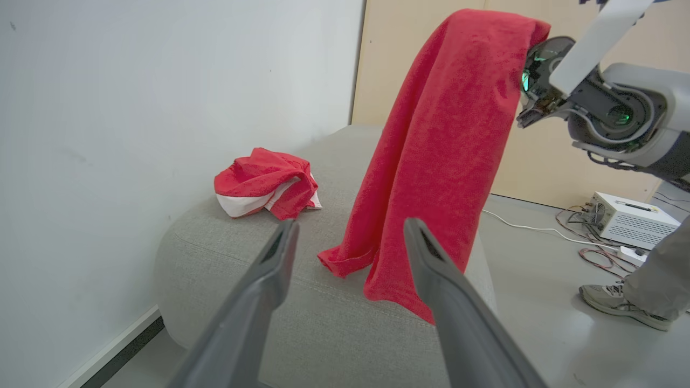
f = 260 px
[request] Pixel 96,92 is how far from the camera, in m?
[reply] 0.391 m
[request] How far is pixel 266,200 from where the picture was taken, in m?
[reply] 0.445 m
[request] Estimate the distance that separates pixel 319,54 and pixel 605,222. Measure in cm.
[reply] 158.3 cm
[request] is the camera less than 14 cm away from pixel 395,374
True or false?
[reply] false
